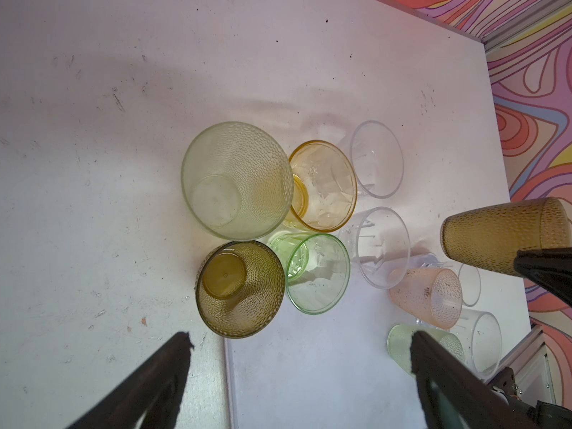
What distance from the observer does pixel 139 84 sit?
0.808ft

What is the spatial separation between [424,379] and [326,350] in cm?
25.9

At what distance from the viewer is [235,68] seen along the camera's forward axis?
291 mm

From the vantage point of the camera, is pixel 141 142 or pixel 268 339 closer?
pixel 141 142

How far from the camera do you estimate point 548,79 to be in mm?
542

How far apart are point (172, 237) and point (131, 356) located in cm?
10.5

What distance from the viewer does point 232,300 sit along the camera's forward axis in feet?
0.864

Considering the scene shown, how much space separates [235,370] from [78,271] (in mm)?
173

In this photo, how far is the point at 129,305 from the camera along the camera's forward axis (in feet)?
0.753

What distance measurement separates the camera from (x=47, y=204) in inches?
8.31

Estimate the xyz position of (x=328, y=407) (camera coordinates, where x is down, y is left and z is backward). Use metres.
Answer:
(0.233, -0.056, -0.309)

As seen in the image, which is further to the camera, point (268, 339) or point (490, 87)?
point (490, 87)

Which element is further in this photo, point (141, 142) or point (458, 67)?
point (458, 67)

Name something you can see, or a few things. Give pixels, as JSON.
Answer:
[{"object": "pale frosted green dimpled tumbler", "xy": [238, 180]}]

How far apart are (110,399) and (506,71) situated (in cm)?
92.8

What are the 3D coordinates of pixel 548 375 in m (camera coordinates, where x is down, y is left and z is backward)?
(0.417, -0.727, -0.625)

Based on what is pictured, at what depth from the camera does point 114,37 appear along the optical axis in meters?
0.240

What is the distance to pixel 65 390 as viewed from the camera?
0.208 m
